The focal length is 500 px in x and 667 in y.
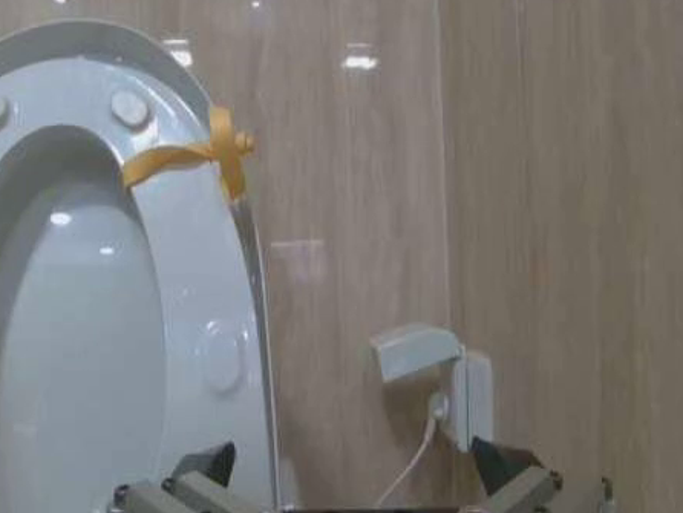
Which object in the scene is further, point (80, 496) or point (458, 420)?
point (458, 420)

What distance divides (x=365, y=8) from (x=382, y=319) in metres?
0.37

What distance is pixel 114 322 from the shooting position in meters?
0.47

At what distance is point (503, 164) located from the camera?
61.1cm

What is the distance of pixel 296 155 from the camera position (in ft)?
2.48

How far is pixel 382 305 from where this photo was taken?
737mm

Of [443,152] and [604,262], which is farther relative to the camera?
[443,152]

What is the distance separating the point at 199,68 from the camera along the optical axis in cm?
76.1

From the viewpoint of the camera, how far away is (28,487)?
426 millimetres

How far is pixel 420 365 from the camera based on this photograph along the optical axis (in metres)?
0.62

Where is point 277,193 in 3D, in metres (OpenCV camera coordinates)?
(-0.096, -0.070, 0.746)

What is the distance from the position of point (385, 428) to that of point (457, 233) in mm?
242

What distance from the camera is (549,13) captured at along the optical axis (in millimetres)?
517

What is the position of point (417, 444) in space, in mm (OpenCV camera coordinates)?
(111, 207, 713)

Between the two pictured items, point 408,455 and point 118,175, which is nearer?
point 118,175

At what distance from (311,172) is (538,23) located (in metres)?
0.35

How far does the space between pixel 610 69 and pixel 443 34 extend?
0.41 metres
